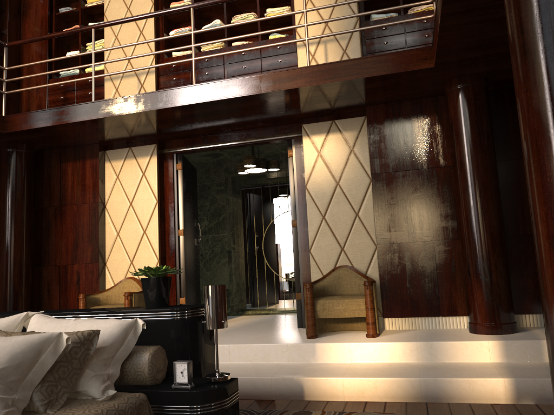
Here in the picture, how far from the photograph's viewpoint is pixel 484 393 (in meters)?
2.72

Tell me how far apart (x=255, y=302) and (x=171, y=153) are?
244 cm

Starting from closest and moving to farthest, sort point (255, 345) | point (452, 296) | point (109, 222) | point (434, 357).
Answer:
point (434, 357)
point (255, 345)
point (452, 296)
point (109, 222)

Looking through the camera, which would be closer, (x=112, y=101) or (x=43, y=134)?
(x=112, y=101)

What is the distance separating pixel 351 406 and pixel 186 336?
121cm

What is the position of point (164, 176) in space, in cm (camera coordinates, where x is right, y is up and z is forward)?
(-116, 32, 491)

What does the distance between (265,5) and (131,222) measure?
8.76 feet

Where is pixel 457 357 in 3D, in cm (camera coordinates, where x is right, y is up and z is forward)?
(121, -100, 320)

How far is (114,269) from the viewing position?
4.79m

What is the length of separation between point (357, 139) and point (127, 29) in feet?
9.03

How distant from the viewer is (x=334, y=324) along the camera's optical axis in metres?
4.04

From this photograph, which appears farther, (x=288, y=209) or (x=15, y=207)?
(x=288, y=209)

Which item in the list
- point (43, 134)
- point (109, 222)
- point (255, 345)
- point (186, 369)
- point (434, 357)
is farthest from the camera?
point (109, 222)

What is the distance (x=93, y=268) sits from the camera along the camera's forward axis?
4752mm

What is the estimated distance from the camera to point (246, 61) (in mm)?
4738

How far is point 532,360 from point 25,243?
4451 millimetres

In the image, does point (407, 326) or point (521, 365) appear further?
point (407, 326)

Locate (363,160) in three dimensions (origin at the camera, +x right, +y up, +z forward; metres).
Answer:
(0.77, 0.42, 4.26)

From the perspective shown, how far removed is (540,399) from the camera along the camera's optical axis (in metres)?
2.64

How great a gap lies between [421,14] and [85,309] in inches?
147

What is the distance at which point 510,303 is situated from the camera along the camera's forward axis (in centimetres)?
345

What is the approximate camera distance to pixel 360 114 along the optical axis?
14.3 ft

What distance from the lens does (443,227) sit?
3930 mm
